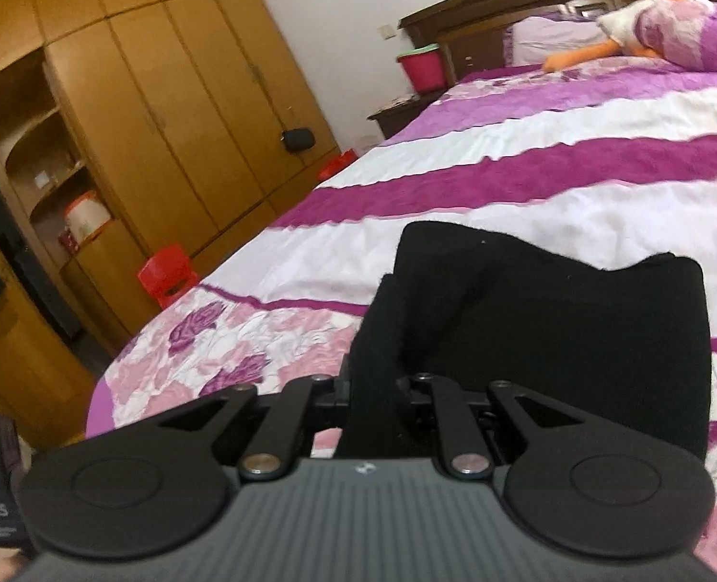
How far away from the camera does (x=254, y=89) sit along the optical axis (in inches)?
78.55

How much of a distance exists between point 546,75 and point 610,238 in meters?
1.112

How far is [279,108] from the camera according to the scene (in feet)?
7.052

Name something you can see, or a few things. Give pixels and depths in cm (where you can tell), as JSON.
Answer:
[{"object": "black garment", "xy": [553, 325]}, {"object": "red bucket", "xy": [422, 71], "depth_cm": 164.4}, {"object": "wooden wardrobe", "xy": [170, 100], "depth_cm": 159.6}, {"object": "red stool", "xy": [167, 275], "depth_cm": 156.2}, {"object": "pink-and-purple striped cover", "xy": [577, 162], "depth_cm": 38.4}]

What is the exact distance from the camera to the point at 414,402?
0.093m

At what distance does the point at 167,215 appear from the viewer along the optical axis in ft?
5.501

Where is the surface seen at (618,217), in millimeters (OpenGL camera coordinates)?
(233, 64, -252)

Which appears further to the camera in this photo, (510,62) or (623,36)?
(510,62)

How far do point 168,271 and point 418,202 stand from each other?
57.33 inches

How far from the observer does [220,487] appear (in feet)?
0.161

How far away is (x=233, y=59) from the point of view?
185.2 centimetres

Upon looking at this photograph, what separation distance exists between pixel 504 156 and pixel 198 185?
68.87 inches

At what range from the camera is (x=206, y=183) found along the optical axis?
1.833 metres

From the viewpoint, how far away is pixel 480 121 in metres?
0.828

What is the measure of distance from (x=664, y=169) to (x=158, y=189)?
1.993 metres

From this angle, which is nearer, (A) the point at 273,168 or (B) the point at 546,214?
(B) the point at 546,214

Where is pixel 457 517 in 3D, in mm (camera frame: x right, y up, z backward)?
(15, -34, -44)

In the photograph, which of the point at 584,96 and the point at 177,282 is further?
the point at 177,282
